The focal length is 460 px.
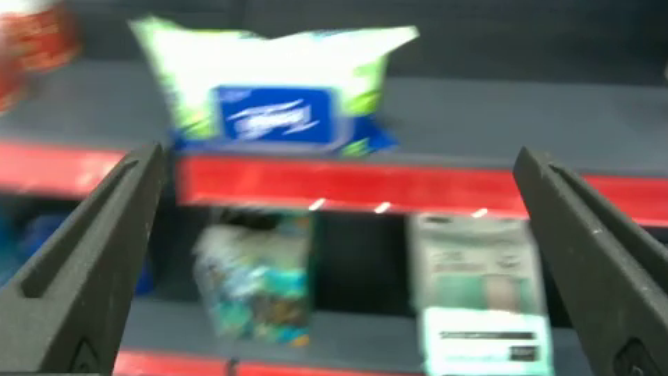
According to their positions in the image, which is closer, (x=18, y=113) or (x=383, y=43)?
(x=383, y=43)

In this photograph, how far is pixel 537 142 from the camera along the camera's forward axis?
1.391ft

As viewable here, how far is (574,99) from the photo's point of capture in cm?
48.0

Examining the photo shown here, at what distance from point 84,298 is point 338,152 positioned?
12.35 inches

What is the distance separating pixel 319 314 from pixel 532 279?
0.324m

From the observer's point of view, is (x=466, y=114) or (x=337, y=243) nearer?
(x=466, y=114)

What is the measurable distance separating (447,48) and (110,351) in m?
0.527

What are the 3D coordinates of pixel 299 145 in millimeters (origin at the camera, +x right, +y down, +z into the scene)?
(-29, -34, 377)

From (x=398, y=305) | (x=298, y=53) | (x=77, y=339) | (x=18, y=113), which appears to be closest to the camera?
(x=77, y=339)

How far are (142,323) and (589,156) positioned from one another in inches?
24.95

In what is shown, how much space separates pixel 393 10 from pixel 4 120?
458mm

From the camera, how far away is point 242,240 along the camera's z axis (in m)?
0.582

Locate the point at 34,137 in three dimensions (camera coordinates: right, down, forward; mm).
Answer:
(-267, -45, 394)

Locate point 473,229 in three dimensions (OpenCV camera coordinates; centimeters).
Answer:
(21.5, 6.4, 72.9)

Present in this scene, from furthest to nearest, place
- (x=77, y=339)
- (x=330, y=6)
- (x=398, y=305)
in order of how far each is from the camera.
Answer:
(x=398, y=305) → (x=330, y=6) → (x=77, y=339)

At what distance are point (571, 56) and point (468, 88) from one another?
0.154m

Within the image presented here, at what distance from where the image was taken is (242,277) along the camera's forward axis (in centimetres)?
57.4

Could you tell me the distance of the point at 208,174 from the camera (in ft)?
1.286

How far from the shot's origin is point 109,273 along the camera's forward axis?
0.305 ft

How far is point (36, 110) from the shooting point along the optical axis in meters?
0.421

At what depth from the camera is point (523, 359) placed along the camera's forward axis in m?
0.665

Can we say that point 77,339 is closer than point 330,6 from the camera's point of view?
Yes

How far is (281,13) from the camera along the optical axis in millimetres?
599
